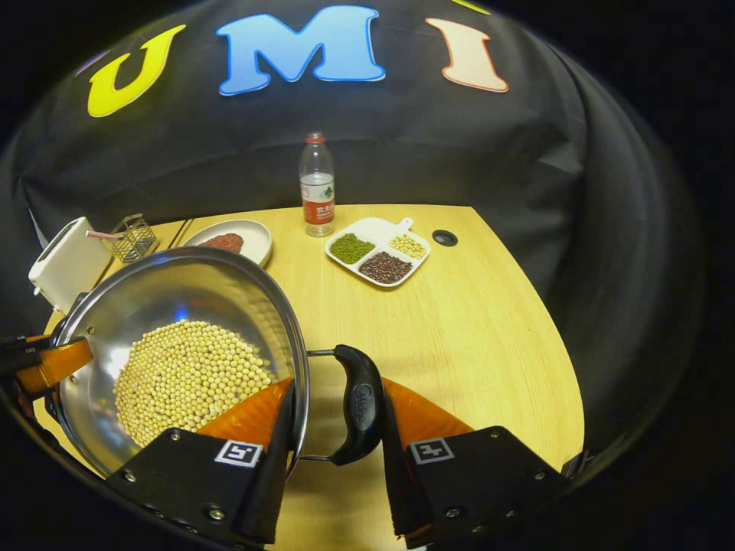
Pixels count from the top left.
depth to pixel [506, 337] (m):
0.318
nearest pick (pixel [210, 221], pixel [388, 108]):
pixel [388, 108]
est. distance pixel [123, 276] to pixel [455, 171] (m):
0.660
deeper of pixel [123, 276] and pixel [455, 171]:
pixel [455, 171]
measured depth of pixel [325, 439] (m):
0.205
point-to-point distance pixel [460, 386]–pixel [388, 108] (m):
0.572
